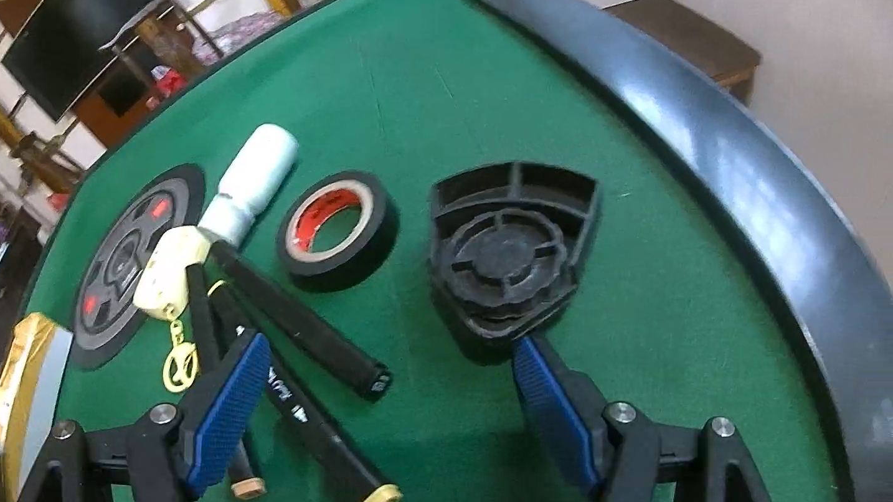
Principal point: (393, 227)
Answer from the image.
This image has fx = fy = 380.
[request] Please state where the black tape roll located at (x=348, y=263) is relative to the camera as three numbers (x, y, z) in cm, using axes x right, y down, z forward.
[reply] (-1.8, 1.4, 15.7)
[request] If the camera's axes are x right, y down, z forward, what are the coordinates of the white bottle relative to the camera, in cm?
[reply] (-8.1, -3.0, 21.3)
